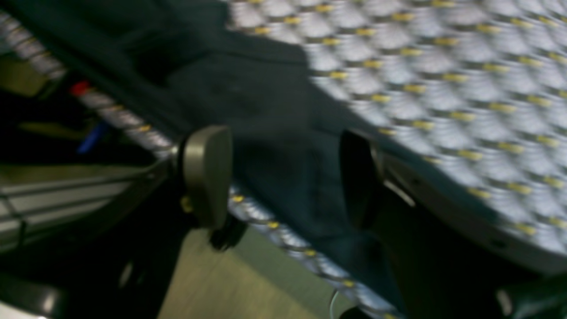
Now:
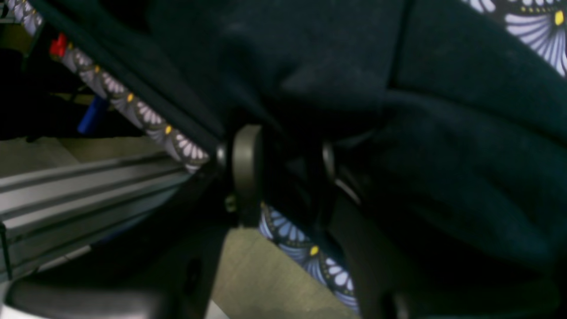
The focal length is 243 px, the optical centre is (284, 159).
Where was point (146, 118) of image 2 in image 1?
[157, 143]
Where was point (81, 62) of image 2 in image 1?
[101, 102]
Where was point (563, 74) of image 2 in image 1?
[375, 127]
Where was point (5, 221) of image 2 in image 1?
[26, 219]
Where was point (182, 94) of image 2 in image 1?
[190, 128]
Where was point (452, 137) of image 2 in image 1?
[335, 154]
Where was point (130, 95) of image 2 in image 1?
[147, 126]
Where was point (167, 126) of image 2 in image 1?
[173, 148]
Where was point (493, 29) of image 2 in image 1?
[348, 108]
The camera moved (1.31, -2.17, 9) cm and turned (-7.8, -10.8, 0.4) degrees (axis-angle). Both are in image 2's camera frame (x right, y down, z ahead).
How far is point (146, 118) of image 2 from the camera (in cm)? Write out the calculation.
Same point in image 1: (157, 143)
Lens distortion: small
Without the rotation = (157, 143) rotated by (7.8, 10.8, -0.4) degrees = (209, 112)
Disparity in x = 209 - 146 = 63 px
Pixels from centre = 209 - 284 = -75 px
Depth = (focal length * move right - pixels from centre * move ahead) / disparity = (243 * 1.31 - (-75) * 9) / 63 = (318.33 - (-675)) / 63 = 993.33 / 63 = 15.8 cm
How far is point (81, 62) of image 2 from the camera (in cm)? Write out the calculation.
Same point in image 1: (101, 102)
Lens distortion: small
Without the rotation = (101, 102) rotated by (7.8, 10.8, -0.4) degrees = (159, 75)
Disparity in x = 159 - 81 = 78 px
Pixels from centre = 159 - 284 = -125 px
Depth = (focal length * move right - pixels from centre * move ahead) / disparity = (243 * 1.31 - (-125) * 9) / 78 = (318.33 - (-1125)) / 78 = 1443.33 / 78 = 18.5 cm
